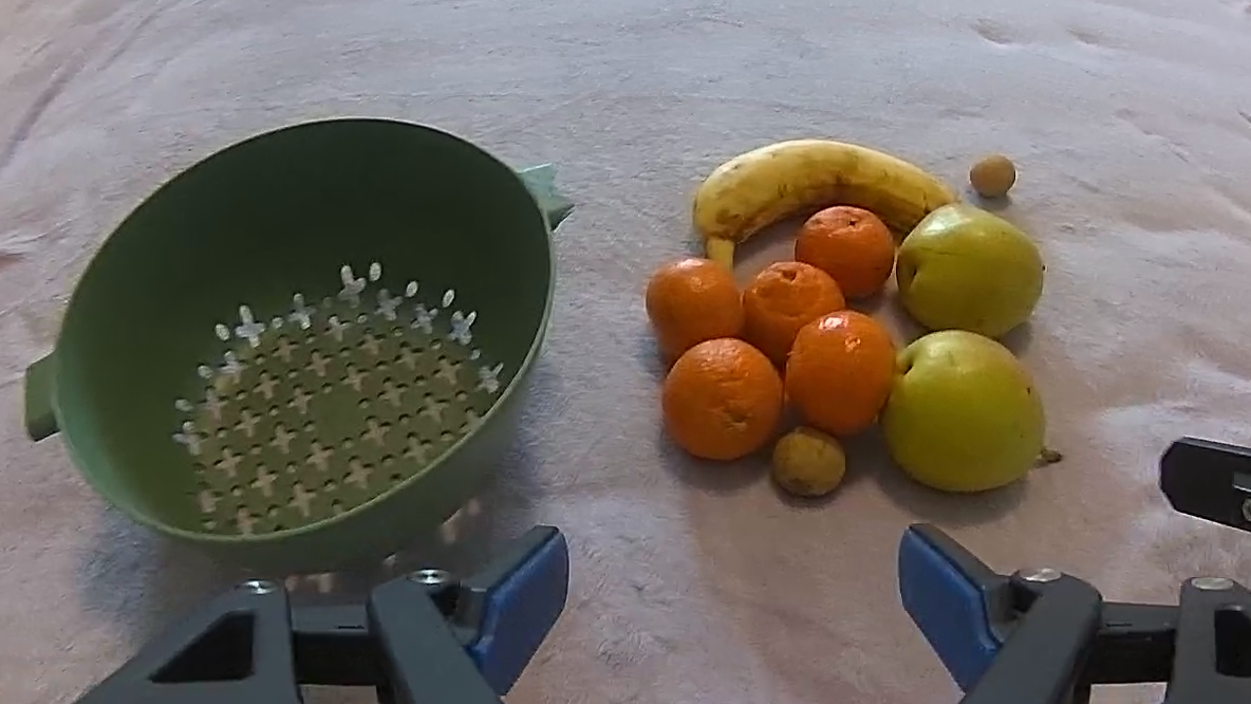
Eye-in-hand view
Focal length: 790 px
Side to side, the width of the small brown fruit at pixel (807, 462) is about 28 millimetres.
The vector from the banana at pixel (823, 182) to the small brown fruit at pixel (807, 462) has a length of 158 millimetres.
